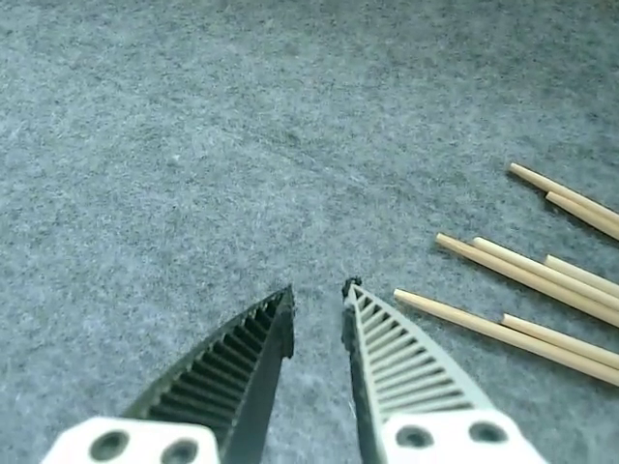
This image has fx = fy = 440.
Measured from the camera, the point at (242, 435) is 0.086 metres away.
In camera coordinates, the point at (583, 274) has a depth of 0.181 metres.
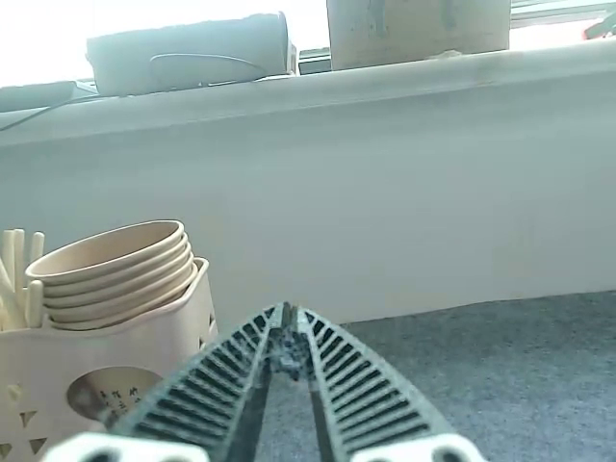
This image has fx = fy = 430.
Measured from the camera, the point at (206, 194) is 0.455 metres away.
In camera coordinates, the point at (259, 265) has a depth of 0.478 metres.
